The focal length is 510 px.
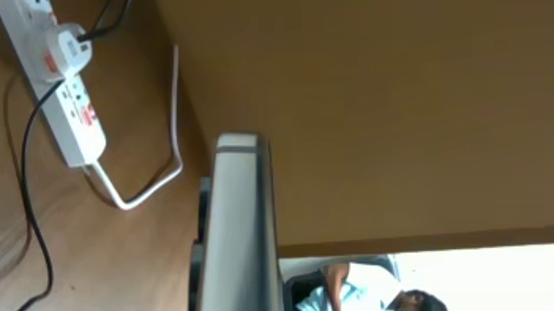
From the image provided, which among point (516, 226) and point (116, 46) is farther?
point (516, 226)

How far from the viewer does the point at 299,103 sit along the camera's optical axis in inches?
35.78

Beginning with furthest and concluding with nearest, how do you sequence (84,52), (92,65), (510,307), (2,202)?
1. (510,307)
2. (92,65)
3. (84,52)
4. (2,202)

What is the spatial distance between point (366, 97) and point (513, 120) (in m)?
0.236

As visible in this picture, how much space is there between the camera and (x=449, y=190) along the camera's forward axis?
3.052 ft

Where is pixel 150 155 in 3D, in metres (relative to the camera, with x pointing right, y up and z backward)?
(-0.189, 0.000, -0.755)

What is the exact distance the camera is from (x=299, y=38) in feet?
2.815

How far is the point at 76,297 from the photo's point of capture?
53.0 centimetres

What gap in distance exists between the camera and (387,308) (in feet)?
9.306

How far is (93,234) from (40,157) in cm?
11.6

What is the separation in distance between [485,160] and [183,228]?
519 millimetres

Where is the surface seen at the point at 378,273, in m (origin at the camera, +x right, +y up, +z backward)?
(0.536, -0.635, -2.786)

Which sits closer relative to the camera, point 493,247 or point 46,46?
point 46,46

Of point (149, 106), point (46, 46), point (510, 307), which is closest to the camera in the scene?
point (46, 46)

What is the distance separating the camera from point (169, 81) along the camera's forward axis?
34.21 inches

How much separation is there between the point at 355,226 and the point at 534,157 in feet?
1.084

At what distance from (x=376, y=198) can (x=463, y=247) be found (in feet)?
0.585

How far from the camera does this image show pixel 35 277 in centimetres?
47.5

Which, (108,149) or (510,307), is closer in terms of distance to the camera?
(108,149)

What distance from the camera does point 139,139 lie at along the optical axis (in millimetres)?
731

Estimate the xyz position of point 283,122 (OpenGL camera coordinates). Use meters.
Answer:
(0.010, 0.060, -0.931)

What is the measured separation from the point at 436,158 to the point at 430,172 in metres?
0.030

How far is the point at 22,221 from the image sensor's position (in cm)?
47.2
